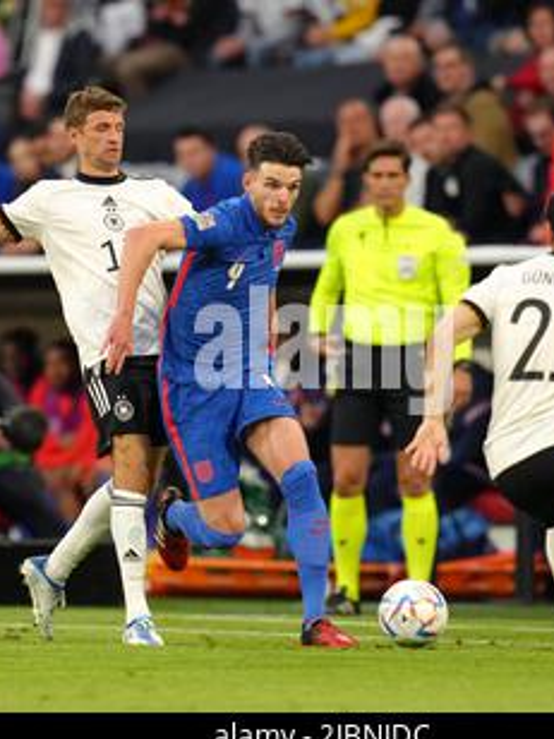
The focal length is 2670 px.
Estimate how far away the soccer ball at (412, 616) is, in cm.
1064.8
